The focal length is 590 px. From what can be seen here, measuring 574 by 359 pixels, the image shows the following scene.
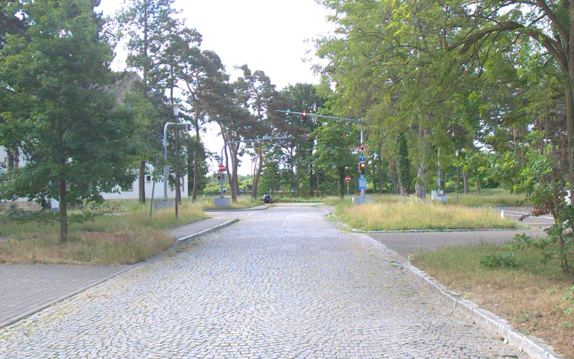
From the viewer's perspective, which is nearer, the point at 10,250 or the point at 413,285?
the point at 413,285

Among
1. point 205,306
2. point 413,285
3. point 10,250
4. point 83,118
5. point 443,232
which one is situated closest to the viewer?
point 205,306

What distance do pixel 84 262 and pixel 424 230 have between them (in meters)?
13.8

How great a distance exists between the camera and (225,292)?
933 centimetres

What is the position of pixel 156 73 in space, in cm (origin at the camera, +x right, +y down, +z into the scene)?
(-1232, -955, 5672)

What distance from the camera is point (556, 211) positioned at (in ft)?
30.7

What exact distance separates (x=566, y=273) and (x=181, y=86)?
53.7 metres

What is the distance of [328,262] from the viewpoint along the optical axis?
43.4ft

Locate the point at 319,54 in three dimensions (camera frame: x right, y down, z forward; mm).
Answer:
(678, -2442, 12167)

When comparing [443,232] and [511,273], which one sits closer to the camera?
[511,273]

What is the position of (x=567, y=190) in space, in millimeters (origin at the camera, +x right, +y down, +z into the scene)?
(4334, 163, 8979)

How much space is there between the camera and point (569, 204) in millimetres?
9341

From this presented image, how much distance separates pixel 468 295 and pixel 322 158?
6594 cm

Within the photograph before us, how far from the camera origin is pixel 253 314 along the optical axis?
7652mm

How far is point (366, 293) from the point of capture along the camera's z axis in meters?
9.15

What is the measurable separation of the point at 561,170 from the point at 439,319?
3.56 m

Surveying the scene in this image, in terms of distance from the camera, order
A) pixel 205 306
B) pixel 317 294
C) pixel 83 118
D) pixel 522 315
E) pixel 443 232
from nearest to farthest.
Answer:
pixel 522 315 < pixel 205 306 < pixel 317 294 < pixel 83 118 < pixel 443 232

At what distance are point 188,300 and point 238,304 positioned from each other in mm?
830

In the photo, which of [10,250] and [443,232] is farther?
[443,232]

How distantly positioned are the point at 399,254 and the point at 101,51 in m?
9.73

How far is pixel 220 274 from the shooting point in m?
11.6

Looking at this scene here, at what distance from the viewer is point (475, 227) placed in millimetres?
23636

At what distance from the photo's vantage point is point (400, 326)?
267 inches
